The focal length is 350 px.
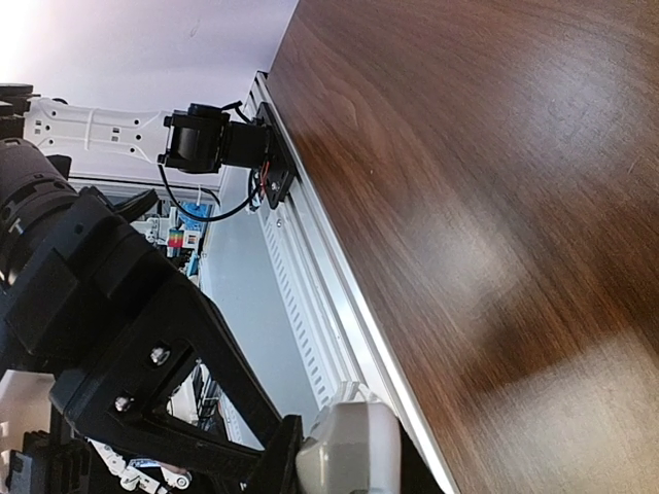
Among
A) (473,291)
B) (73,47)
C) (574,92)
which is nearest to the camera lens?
(574,92)

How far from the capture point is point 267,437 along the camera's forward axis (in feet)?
0.321

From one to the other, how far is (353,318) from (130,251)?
0.226 metres

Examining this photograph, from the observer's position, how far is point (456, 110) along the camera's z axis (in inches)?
8.08

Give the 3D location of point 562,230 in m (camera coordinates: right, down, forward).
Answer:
(0.111, -0.007, 0.145)

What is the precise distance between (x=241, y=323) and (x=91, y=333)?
0.498m

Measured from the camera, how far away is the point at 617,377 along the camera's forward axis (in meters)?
0.113

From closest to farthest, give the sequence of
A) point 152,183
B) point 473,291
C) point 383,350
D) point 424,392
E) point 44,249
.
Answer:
1. point 44,249
2. point 473,291
3. point 424,392
4. point 383,350
5. point 152,183

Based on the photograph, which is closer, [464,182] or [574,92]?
[574,92]

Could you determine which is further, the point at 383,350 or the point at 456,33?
the point at 383,350

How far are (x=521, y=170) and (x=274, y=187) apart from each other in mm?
313

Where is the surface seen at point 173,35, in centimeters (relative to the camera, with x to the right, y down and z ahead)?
(-27.1, -35.2, 47.2)

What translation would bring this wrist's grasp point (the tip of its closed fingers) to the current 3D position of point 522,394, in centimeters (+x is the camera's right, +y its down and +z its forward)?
(9.8, 2.5, 6.3)

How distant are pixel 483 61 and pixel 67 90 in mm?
665

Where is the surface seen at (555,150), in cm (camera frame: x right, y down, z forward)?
(11.2, -4.8, 14.8)

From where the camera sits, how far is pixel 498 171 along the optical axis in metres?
0.179

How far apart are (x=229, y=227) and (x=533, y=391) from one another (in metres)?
0.597

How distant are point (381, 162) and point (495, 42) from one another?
0.129 m

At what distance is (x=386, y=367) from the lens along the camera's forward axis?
0.251 meters

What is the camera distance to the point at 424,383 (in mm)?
217

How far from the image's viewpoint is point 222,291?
0.674 m

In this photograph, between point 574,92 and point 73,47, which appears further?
point 73,47

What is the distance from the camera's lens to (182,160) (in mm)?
388

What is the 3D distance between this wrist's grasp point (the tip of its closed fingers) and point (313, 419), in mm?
278

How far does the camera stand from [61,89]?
456 millimetres

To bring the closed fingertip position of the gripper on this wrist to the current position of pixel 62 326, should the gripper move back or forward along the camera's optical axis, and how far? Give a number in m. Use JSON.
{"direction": "back", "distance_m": 0.019}

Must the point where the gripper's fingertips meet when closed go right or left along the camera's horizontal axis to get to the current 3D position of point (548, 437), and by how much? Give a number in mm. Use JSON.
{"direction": "right", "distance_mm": 108}
